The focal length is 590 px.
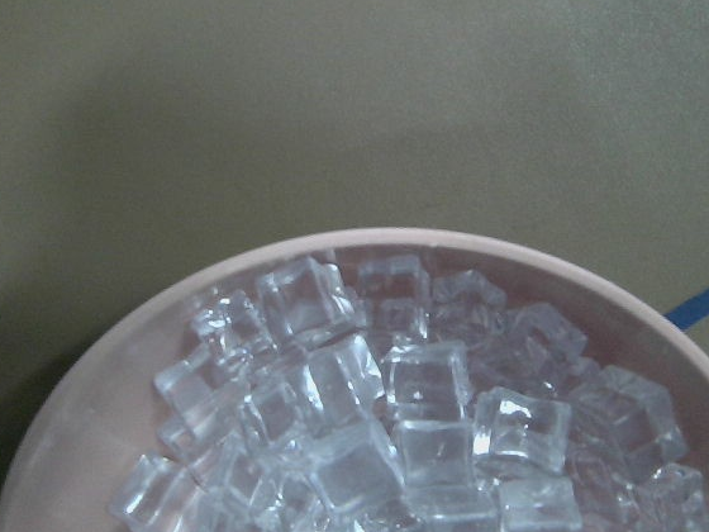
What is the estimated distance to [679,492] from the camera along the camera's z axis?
0.571 ft

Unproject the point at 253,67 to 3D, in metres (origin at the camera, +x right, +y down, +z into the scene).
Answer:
(-0.037, -0.074, 0.215)

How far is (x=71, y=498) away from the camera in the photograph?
0.176 meters

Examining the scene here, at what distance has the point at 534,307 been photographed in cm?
18.1

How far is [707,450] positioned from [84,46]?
0.794ft

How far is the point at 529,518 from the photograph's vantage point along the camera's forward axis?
0.186 meters

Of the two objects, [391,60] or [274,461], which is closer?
[274,461]

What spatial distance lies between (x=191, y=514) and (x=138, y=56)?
0.542ft

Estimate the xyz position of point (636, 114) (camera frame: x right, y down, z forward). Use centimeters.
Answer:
(10.5, -5.7, 21.9)

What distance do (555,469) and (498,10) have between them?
0.159m

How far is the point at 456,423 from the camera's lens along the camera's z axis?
7.26 inches

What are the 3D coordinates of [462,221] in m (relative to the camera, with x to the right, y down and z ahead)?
(0.042, -0.017, 0.227)

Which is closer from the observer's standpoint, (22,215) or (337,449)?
(337,449)

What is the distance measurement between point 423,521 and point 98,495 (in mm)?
104

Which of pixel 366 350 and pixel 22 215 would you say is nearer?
pixel 366 350

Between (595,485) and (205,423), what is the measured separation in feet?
0.417

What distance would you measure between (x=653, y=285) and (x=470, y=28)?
12.3 centimetres

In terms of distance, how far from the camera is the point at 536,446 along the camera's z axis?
0.185m

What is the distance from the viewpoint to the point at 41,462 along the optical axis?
0.146 m

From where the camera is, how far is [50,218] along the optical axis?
22.6 centimetres

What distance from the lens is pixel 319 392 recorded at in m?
0.183
